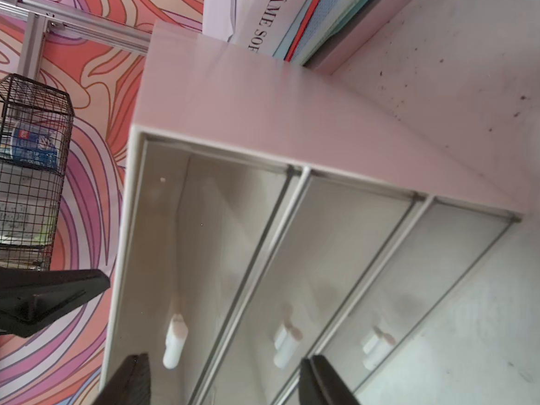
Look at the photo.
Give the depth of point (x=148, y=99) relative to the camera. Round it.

about 3 in

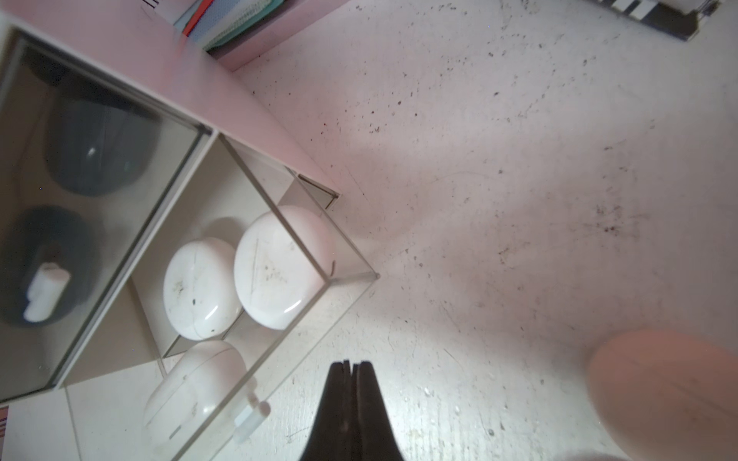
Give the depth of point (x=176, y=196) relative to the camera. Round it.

about 4 in

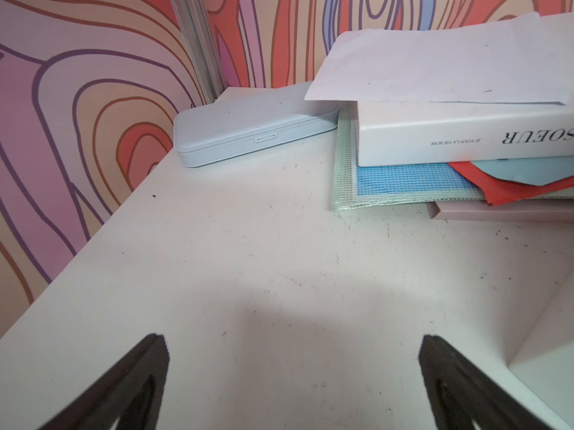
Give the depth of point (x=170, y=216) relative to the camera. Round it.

about 10 in

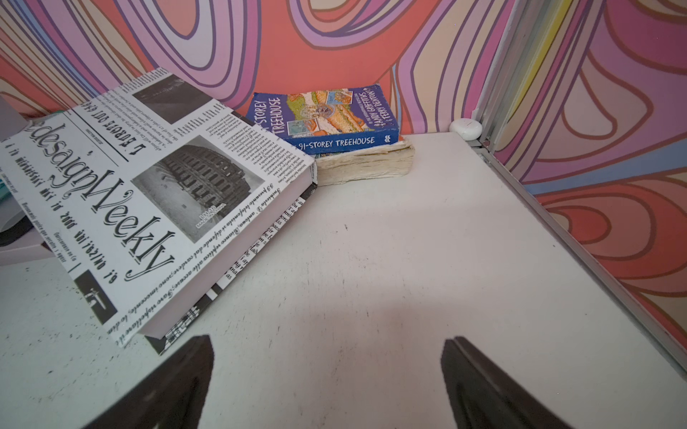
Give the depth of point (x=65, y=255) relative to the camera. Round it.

about 7 in

